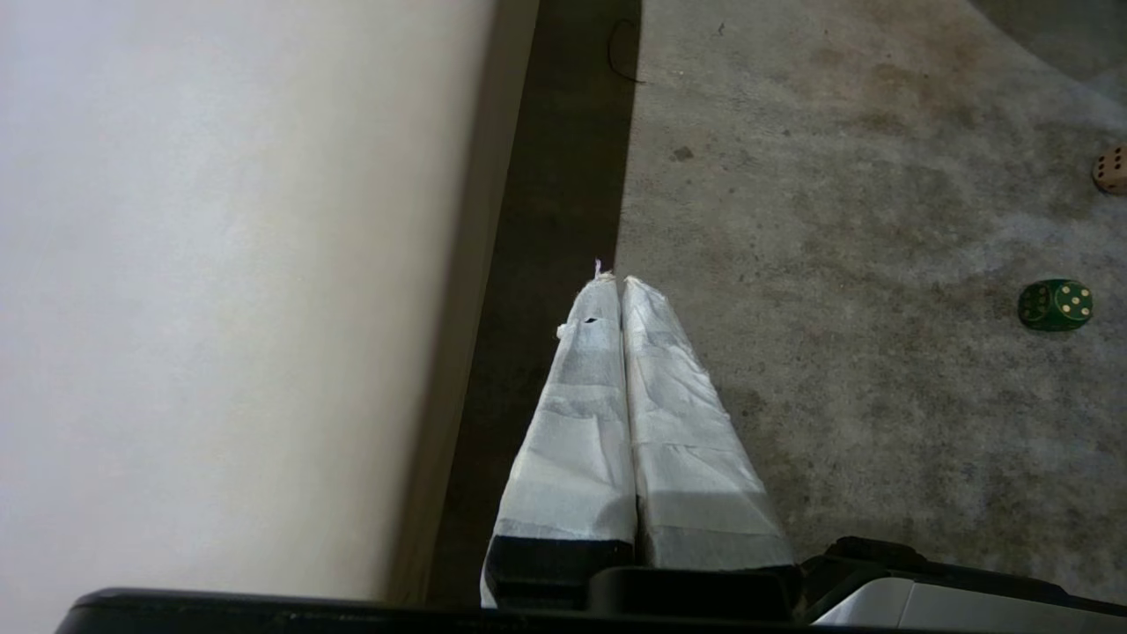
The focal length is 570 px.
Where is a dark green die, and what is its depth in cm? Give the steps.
Pixel: (1054, 302)
Opposite edges: (1055, 279), (1055, 330)
Apparent size = 330 − 279 = 51 px
Actual size ≈ 6.0 cm
Distance = focal length × actual size ÷ apparent size = 570 × 6.0 ÷ 51 = 67.1 cm
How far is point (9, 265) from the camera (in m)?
0.206
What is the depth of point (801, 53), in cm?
75.4
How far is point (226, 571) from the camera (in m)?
0.198
